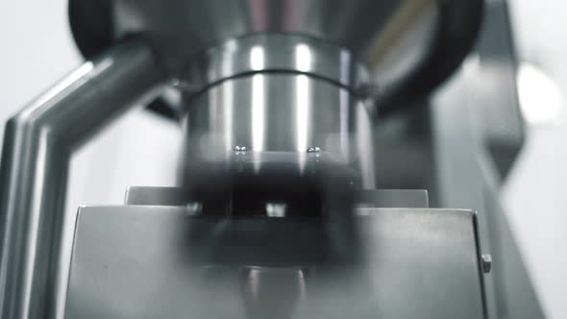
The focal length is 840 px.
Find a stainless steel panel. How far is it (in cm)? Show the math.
Pixel: (363, 198)
Edge pixels: (127, 195), (427, 198)
Size in the image = √((427 - 127)² + (198 - 195)²) = 300 px
Actual size ≈ 19.0 cm
Depth = focal length × actual size / size in the image = 840 × 19.0 / 300 = 53.2 cm
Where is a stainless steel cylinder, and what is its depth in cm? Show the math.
Pixel: (279, 101)
Edge pixels: (188, 93), (371, 110)
Size in the image = √((371 - 188)² + (110 - 93)²) = 184 px
Actual size ≈ 12.6 cm
Depth = focal length × actual size / size in the image = 840 × 12.6 / 184 = 57.5 cm
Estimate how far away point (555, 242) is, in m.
0.692
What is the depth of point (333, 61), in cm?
60.1
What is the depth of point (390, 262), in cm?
49.4
